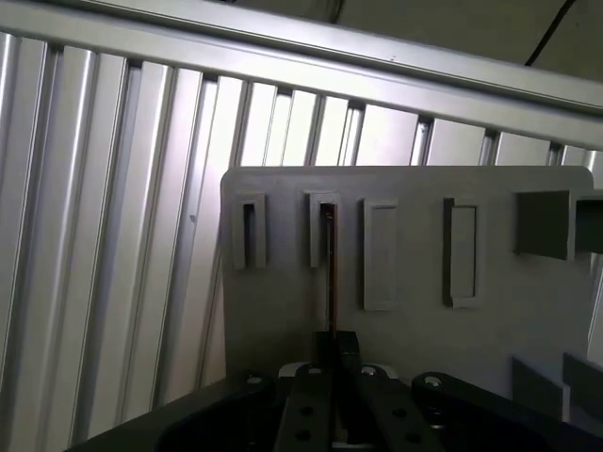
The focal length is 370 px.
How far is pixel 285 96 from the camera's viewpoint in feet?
0.655

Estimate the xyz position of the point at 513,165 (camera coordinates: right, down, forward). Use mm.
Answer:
(119, -37, 208)

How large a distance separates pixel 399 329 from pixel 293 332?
5.8cm

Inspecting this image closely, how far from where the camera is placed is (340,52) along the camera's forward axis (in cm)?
19.7

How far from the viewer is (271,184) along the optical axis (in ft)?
0.621

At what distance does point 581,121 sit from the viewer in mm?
211

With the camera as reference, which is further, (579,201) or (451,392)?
(579,201)

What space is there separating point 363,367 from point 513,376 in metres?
0.135

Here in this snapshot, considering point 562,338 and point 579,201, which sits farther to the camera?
point 562,338

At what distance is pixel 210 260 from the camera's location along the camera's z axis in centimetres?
20.0

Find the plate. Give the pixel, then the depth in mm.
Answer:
[415, 325], 203 mm

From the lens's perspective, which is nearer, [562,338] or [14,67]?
[14,67]

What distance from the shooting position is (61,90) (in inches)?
7.46

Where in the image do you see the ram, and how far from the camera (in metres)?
[330, 273], 0.186 metres

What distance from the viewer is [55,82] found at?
19.1 centimetres

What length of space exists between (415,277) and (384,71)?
0.376 feet

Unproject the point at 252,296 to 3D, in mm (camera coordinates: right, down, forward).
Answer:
(-26, 35, 196)

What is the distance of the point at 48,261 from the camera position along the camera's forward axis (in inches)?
7.66

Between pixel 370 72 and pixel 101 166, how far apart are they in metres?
0.153
